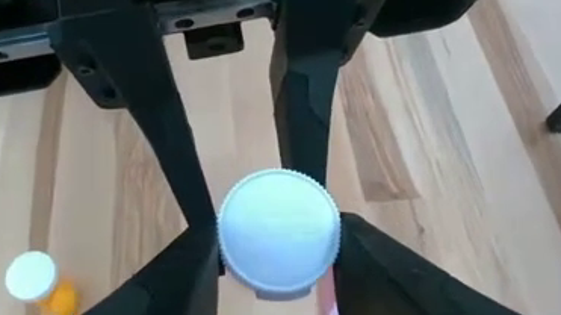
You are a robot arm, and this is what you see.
Cutting a strip off one side of this photo to lose the small orange bottle seen at column 35, row 286 but keep the cap seen at column 277, row 221, which side should I cut, left or right? Left.
Rejecting the object shown lower in the frame, which of the small orange bottle seen at column 35, row 286 or the cap seen at column 277, row 221 would be chosen? The cap.
If the small orange bottle seen at column 35, row 286 were knocked directly away from the cap seen at column 277, row 221, would it slide toward the left or right edge of the picture? Left.
If you slide a sheet of paper down over the printed photo from its top edge, which of the small orange bottle seen at column 35, row 286 or the cap seen at column 277, row 221 gets hidden first? The cap.
Suppose a depth sensor read the small orange bottle seen at column 35, row 286 as exactly as far away as the cap seen at column 277, row 221, and the reading for the cap seen at column 277, row 221 was accurate. Was the reading for the small orange bottle seen at column 35, row 286 too low or too high? Too low.
